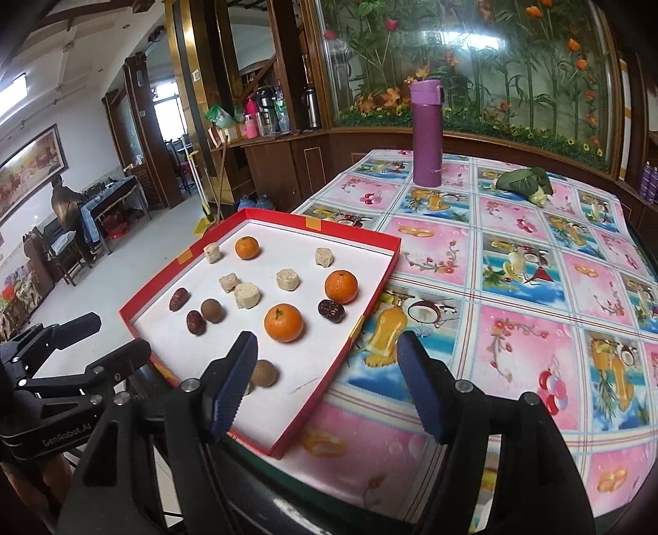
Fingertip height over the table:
84 millimeters
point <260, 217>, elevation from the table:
27 millimeters
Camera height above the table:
193 millimeters
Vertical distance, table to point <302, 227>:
20 millimeters
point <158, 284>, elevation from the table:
30 millimeters
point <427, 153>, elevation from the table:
73 millimeters
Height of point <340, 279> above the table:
33 millimeters
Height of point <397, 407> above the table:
0 millimeters
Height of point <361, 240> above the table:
16 millimeters
